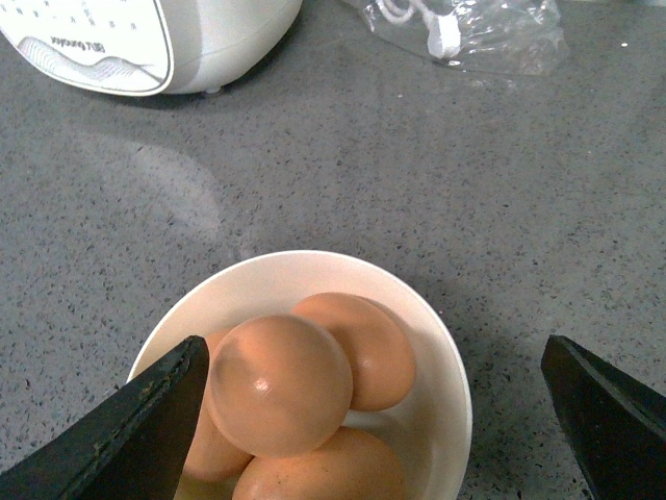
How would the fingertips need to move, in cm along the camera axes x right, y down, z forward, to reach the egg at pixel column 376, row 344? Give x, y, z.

(0.8, 1.0, 5.3)

